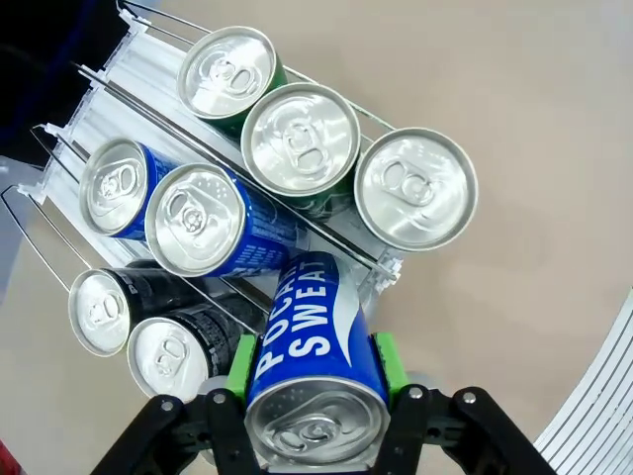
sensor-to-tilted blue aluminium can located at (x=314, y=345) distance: 11.3 centimeters
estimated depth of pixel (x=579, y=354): 25.9 centimeters
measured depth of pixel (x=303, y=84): 14.8 centimeters
